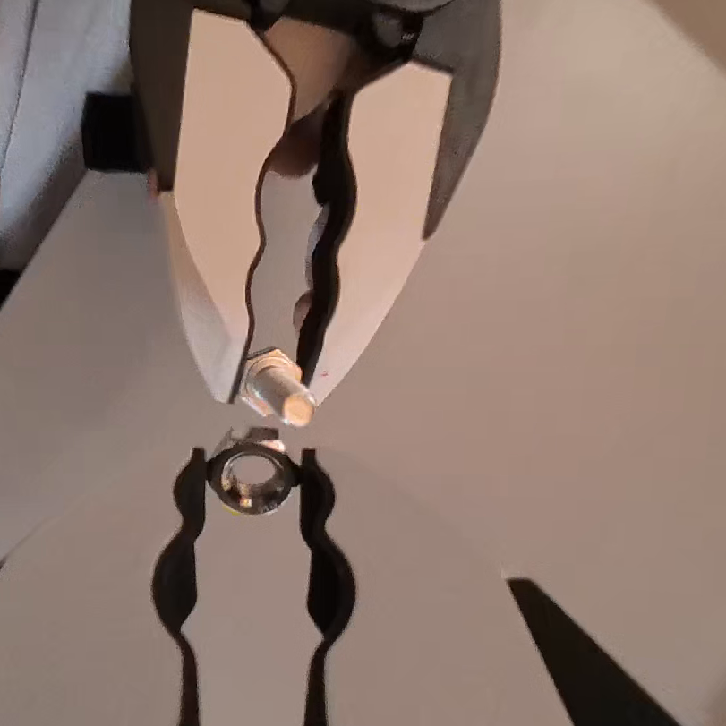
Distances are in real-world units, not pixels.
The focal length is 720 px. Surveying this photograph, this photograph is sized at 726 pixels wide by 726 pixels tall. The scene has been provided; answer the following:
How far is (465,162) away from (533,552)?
24.4 centimetres

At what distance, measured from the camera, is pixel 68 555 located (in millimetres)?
90

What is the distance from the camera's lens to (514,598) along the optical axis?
3.67 inches

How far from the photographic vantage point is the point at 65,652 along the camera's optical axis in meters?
0.07

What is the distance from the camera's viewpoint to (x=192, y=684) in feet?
0.24

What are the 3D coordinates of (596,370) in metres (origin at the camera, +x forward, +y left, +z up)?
(0.390, -0.114, -0.009)

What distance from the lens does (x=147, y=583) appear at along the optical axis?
0.283 ft

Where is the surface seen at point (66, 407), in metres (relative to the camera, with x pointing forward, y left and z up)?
(0.306, 0.132, -0.021)

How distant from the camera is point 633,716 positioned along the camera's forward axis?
0.08 meters

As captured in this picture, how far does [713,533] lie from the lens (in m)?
0.42

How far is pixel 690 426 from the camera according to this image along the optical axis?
1.347 feet
